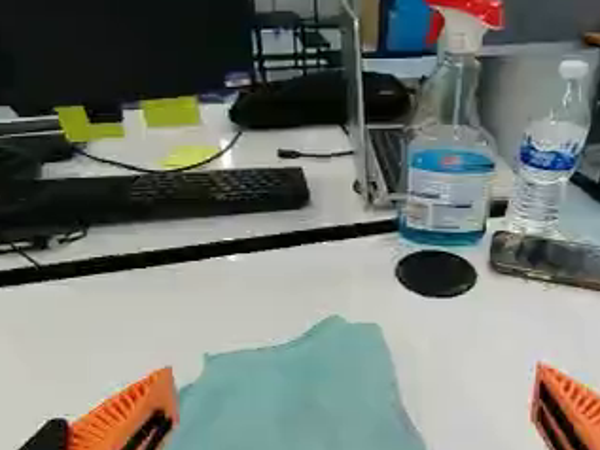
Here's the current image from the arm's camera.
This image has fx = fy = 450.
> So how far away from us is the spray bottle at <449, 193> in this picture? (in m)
0.498
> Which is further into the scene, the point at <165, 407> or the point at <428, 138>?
point at <428, 138>
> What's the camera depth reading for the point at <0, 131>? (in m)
0.961
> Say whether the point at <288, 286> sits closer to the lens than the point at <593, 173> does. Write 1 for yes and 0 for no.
1
